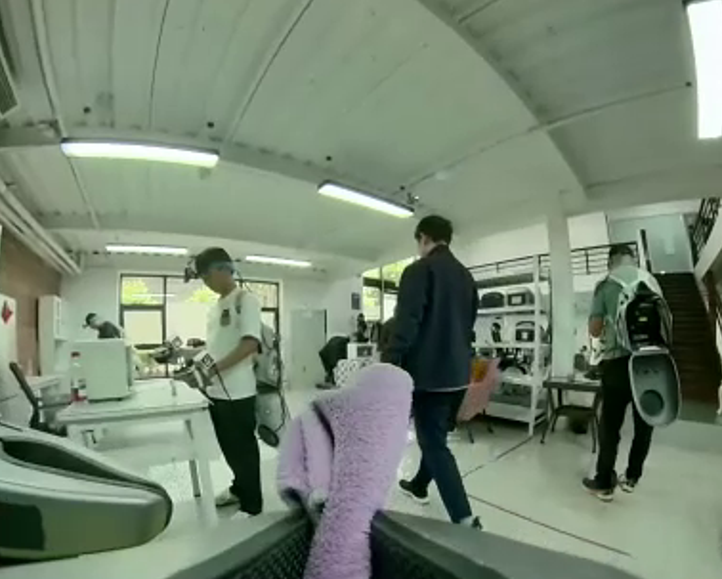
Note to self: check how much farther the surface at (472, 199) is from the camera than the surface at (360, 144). About 0.94 m further away.
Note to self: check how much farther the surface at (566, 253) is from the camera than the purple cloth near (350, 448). About 3.41 m further away.
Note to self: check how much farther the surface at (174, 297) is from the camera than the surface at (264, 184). About 1.96 m further away.
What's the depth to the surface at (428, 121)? That's 2.72 m.
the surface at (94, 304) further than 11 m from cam No
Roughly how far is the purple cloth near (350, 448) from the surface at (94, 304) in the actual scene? Close to 6.90 m.
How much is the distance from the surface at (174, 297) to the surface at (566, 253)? I get 6.86 m.
